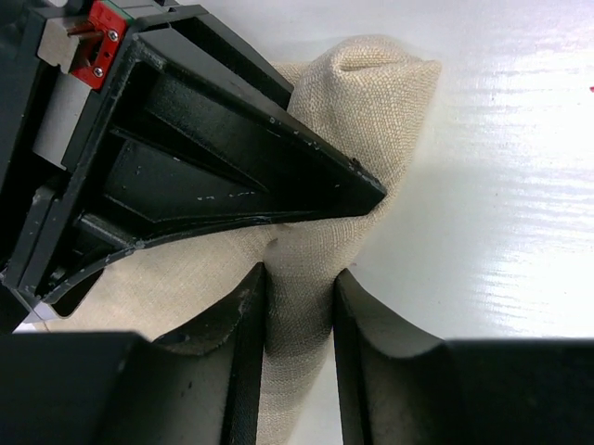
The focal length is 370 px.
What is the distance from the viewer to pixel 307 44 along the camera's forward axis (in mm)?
142

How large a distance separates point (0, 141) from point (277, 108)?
7.1cm

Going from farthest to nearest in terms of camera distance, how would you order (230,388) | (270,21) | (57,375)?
1. (270,21)
2. (230,388)
3. (57,375)

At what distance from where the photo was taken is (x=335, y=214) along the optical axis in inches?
4.62

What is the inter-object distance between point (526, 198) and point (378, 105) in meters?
0.059

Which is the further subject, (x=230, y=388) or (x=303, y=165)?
(x=303, y=165)

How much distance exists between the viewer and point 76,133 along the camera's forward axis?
9.4cm

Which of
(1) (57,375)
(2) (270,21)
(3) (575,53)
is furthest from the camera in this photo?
(2) (270,21)

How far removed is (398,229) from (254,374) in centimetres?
7.5

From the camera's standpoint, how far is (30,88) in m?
0.083

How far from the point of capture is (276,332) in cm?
13.7

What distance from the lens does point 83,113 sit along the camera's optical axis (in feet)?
0.302

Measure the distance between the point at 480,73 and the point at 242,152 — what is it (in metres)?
0.084

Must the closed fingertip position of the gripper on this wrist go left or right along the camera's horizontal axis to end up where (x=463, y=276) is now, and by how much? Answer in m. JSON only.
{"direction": "right", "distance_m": 0.061}

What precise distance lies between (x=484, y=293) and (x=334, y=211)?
6.4cm

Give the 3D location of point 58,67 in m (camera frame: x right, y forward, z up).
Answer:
(-0.058, 0.086, 0.038)

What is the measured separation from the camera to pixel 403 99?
121 mm

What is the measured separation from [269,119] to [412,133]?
5.5 cm

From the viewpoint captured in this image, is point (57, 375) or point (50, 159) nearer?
point (57, 375)

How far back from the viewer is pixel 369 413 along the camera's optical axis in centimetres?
6.3

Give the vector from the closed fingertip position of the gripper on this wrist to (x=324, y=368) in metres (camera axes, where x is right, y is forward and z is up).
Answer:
(0.012, 0.013, -0.046)

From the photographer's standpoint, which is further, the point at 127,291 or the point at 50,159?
the point at 127,291

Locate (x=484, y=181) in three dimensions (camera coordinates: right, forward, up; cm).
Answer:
(6.3, 12.5, 1.5)

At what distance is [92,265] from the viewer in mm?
122

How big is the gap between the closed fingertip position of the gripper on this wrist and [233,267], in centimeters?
3.8

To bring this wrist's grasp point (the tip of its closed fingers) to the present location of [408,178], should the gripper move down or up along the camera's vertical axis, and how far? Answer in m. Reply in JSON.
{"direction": "up", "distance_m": 0.036}

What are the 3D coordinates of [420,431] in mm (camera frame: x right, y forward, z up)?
(14, 42, -24)
